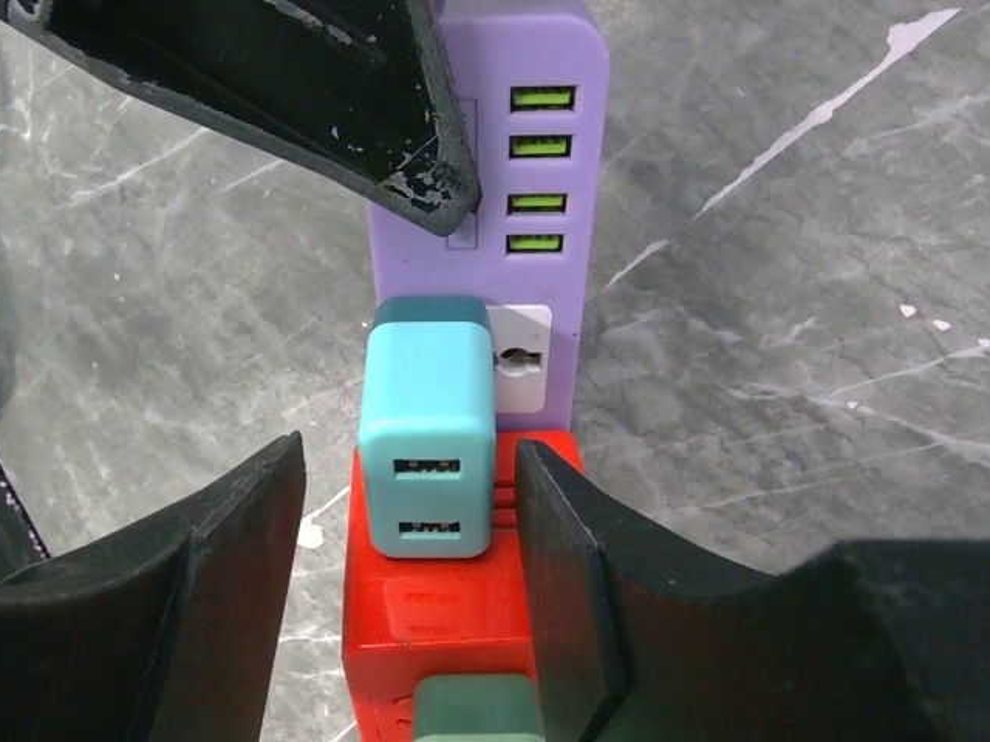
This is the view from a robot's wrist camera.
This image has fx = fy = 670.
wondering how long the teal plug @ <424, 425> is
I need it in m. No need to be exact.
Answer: About 0.06 metres.
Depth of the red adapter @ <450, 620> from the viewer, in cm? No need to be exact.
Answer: About 13 centimetres.
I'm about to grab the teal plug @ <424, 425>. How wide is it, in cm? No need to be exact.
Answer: About 3 centimetres.
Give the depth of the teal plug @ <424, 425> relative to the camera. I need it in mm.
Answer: About 128 millimetres.
